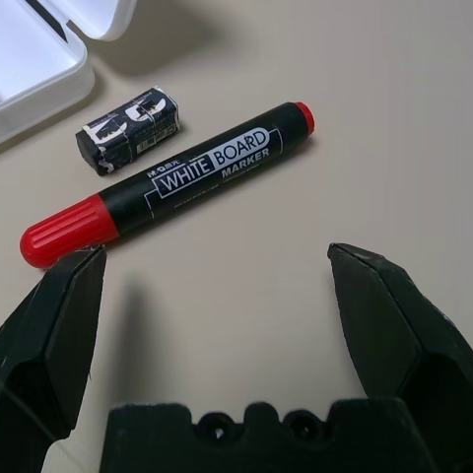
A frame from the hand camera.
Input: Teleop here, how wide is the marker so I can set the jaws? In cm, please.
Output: around 1.8 centimetres
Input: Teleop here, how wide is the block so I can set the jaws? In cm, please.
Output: around 2.1 centimetres
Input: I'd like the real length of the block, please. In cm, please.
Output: around 4.4 centimetres
